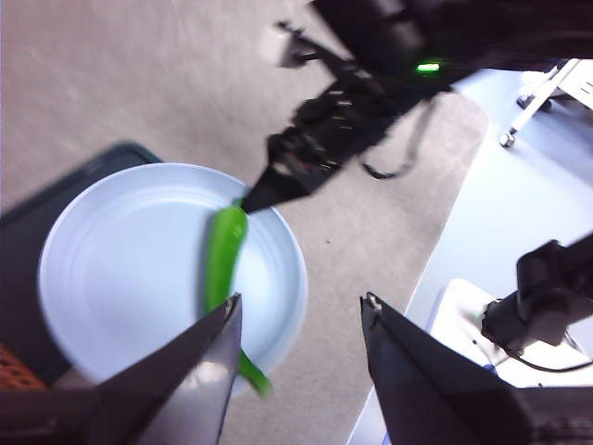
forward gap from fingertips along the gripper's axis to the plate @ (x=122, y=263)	7 in
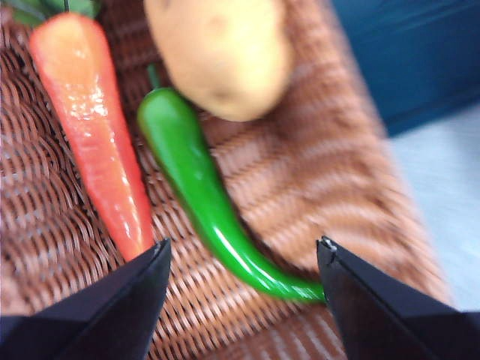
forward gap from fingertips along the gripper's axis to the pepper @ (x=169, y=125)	3 in
